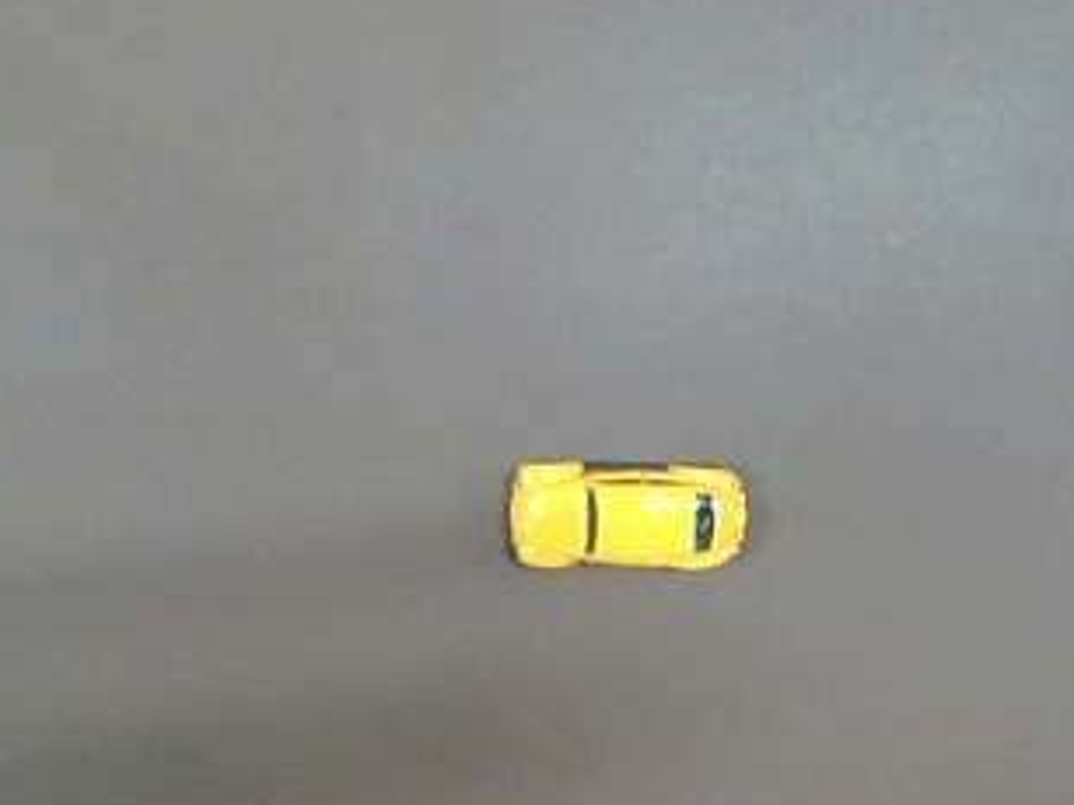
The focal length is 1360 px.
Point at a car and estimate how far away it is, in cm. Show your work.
Position in the image: (648, 516)
Edges: (509, 514), (746, 514)
Apparent size = 746 − 509 = 237 px
Actual size ≈ 10.7 cm
Depth = focal length × actual size / apparent size = 1360 × 10.7 / 237 = 61.4 cm
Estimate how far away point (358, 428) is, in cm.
63.2
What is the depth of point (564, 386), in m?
0.627
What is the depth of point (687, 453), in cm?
62.8
